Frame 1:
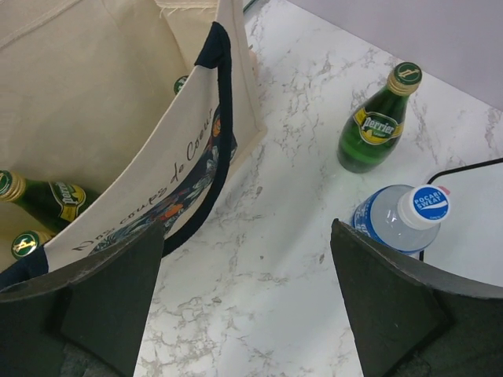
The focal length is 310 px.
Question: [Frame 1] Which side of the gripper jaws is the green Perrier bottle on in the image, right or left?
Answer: left

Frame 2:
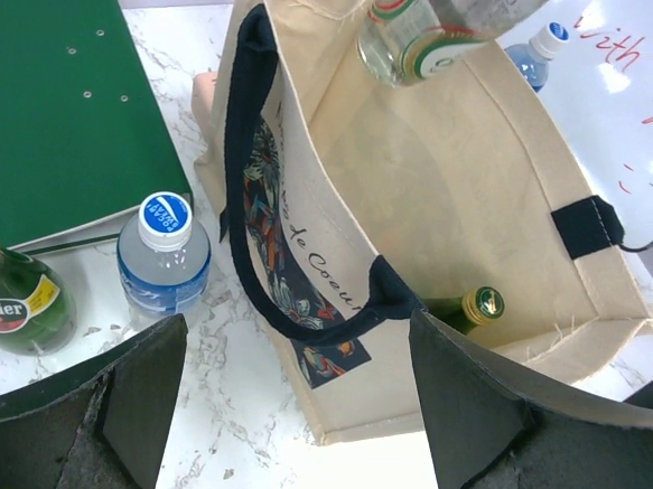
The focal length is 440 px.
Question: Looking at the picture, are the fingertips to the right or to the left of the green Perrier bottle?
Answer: left

